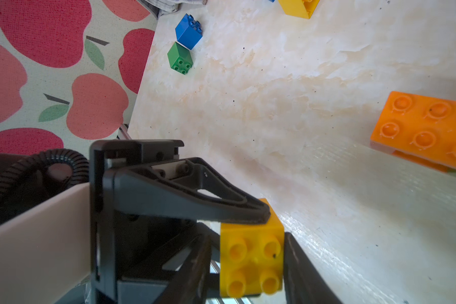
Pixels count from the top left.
* **the green brick located at 179,55 approach depth from the jaw tips:** 29.8 centimetres
* **planar TCP move to the orange brick located at 431,129:** right 10.7 centimetres, up 5.3 centimetres
* **end effector lateral offset to the green brick located at 179,55:** left 12.6 centimetres
* **tool tip to the joined block located at 250,244:** 1.5 centimetres
* **Up/down (gripper camera) from the tool axis to the green brick located at 179,55:** up
* **approach-axis distance from the fingertips to the orange brick located at 431,129:** 3.0 centimetres
